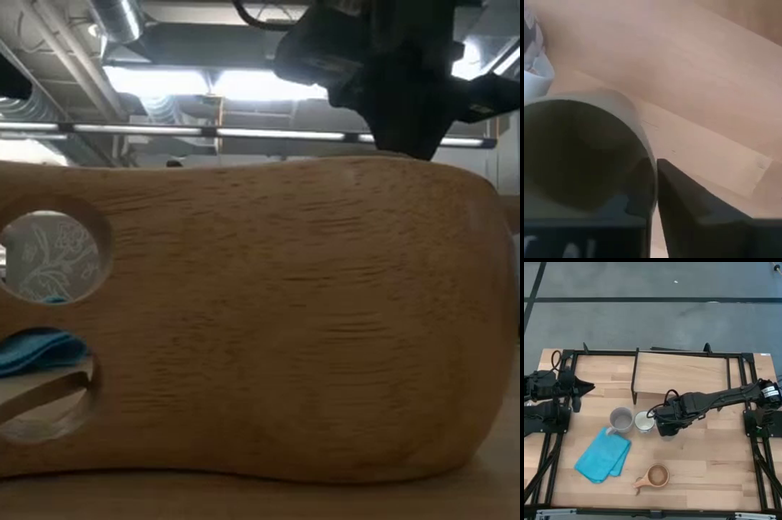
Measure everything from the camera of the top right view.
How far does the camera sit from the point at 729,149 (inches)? Approximately 9.1 in.
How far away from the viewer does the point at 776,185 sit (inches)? Roughly 9.6 in.
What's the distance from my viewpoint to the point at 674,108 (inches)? About 8.6 in from the camera.
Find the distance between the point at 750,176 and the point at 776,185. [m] That's roughly 0.030 m.
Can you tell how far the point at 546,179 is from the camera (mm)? The point at 546,179 sits about 137 mm away.
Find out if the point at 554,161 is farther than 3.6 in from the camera Yep.
